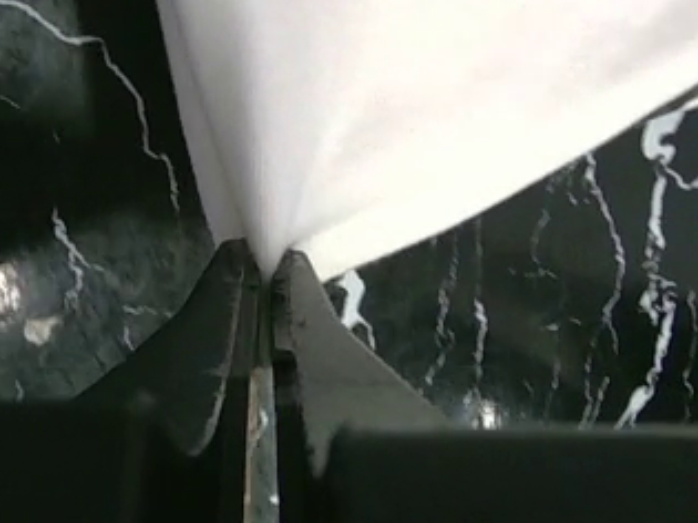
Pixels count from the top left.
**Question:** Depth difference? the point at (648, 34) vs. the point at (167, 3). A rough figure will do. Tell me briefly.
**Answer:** 6 cm behind.

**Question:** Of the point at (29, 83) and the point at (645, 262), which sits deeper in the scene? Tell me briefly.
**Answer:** The point at (645, 262) is deeper.

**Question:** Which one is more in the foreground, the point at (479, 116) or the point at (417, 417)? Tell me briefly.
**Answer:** The point at (417, 417) is closer.

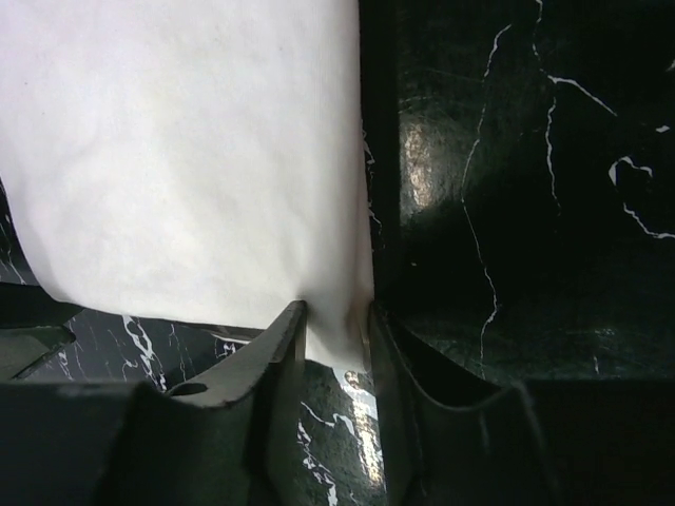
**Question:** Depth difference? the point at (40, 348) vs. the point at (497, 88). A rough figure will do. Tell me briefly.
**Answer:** 13 cm behind.

